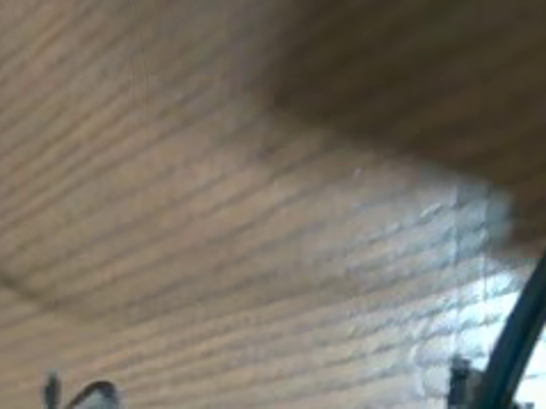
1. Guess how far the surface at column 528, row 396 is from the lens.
Somewhere near 12 centimetres.
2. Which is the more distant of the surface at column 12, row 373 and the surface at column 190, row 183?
The surface at column 12, row 373.
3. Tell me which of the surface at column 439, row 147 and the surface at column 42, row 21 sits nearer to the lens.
The nearer one is the surface at column 439, row 147.
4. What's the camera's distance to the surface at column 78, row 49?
About 14 centimetres from the camera.
